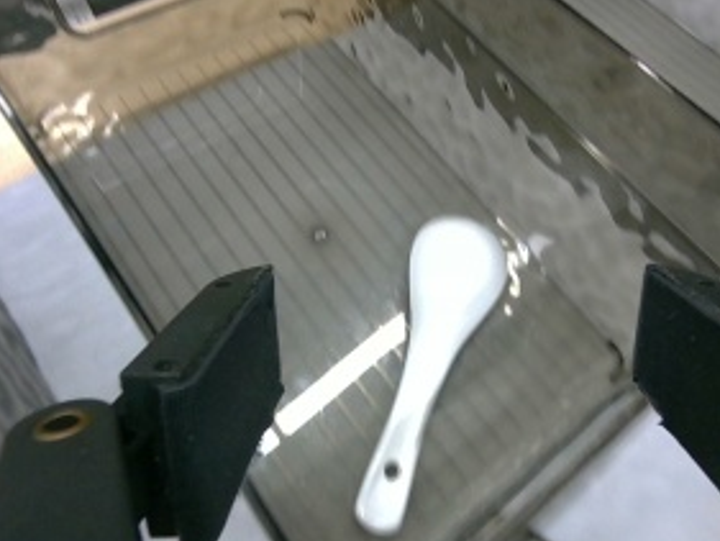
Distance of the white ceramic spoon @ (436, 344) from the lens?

22.0 cm

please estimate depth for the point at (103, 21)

25.5 cm

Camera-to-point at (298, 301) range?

23.7 cm

